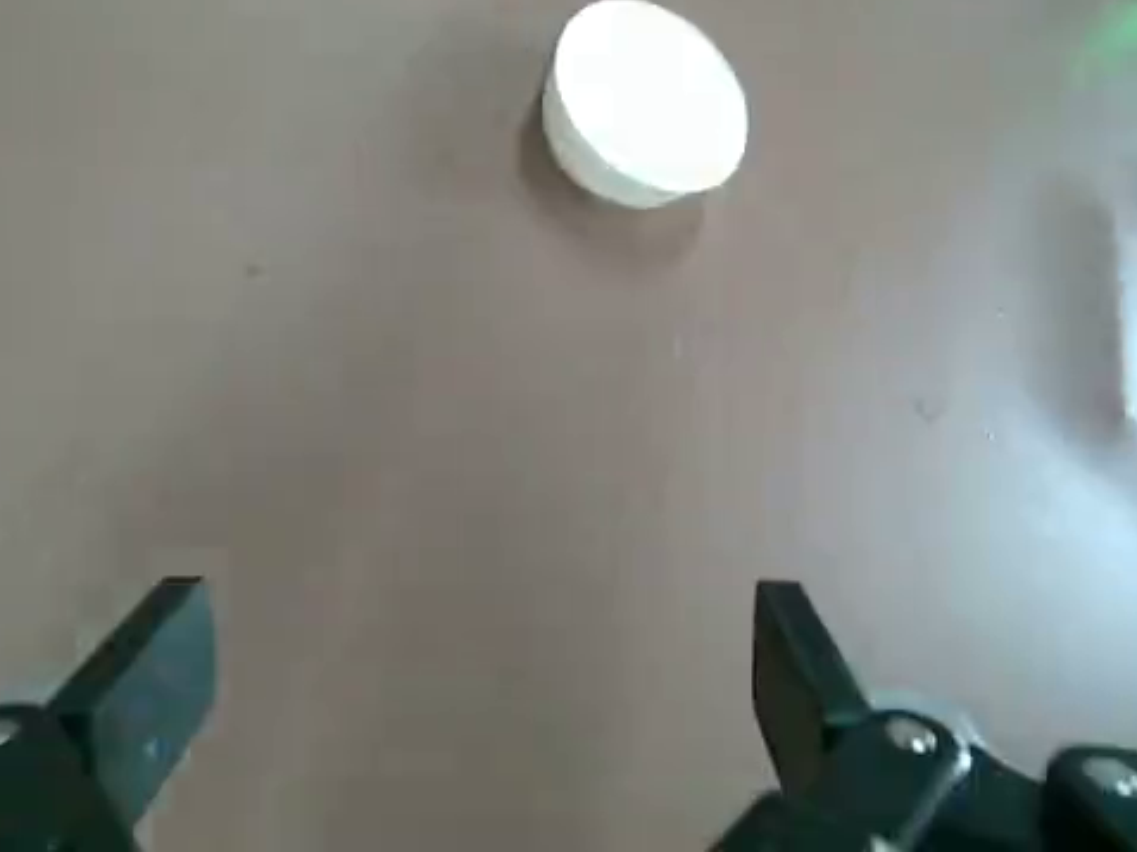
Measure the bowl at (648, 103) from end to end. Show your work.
True span ≈ 11.9 cm
Edges: (644, 1), (644, 208)
Apparent span = 208 − 1 = 207 px
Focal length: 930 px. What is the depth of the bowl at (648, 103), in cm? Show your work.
Distance from the camera = focal length × true span / apparent span = 930 × 11.9 / 207 = 53.5 cm
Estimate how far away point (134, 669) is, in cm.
11.3
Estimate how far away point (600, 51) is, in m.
0.502
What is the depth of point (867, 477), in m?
0.526
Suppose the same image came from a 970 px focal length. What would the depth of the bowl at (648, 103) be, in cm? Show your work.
Distance from the camera = focal length × true span / apparent span = 970 × 11.9 / 207 = 55.8 cm
